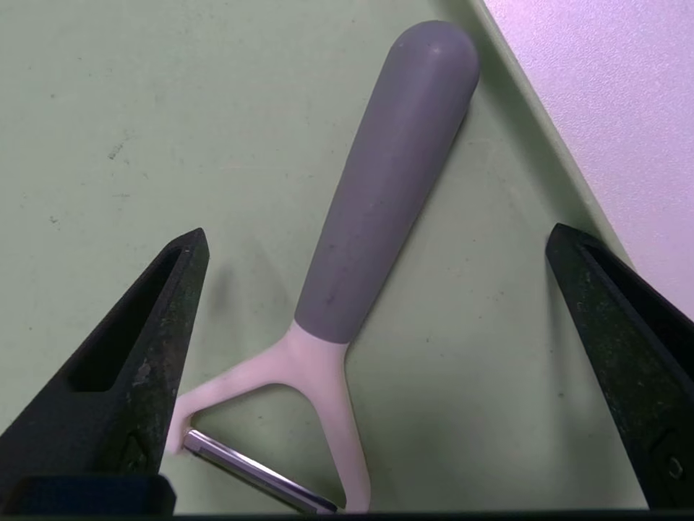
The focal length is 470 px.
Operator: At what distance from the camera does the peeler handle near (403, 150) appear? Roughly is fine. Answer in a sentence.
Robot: In camera coordinates, the peeler handle near (403, 150) has a depth of 12 cm.
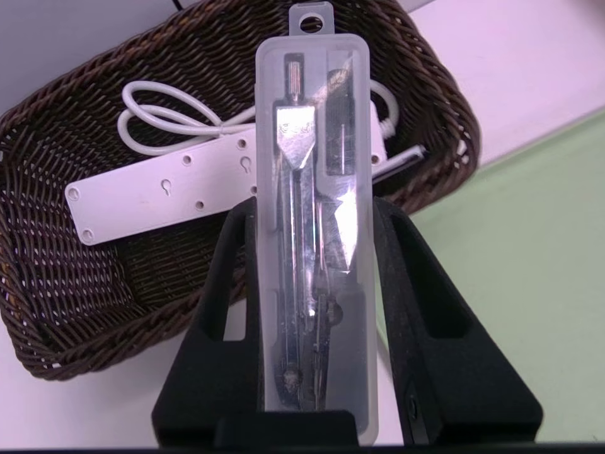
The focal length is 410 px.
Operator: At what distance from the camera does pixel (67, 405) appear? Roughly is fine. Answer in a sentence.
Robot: In camera coordinates, pixel (67, 405) has a depth of 32 cm.
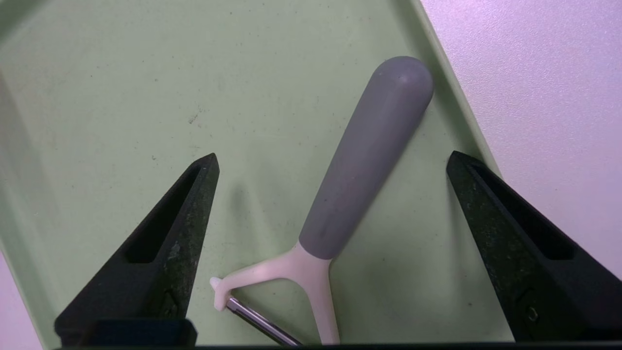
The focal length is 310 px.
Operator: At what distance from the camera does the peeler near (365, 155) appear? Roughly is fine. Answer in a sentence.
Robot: In camera coordinates, the peeler near (365, 155) has a depth of 12 cm.
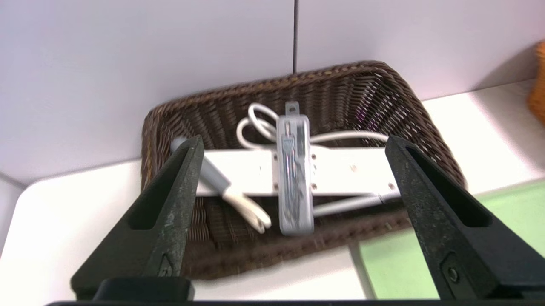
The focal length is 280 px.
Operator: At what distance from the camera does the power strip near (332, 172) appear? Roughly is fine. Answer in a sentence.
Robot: In camera coordinates, the power strip near (332, 172) has a depth of 30 cm.
